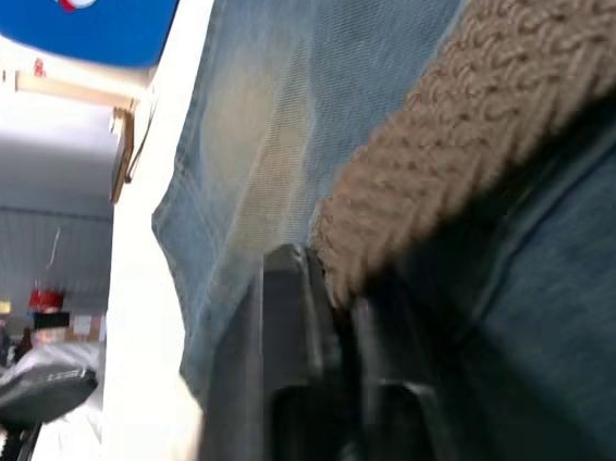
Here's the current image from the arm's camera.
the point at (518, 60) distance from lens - 6.6cm
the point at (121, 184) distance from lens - 71.5cm
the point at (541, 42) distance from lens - 6.4cm
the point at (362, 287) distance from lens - 6.9cm
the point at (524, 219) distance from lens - 7.2cm
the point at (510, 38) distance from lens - 6.8cm
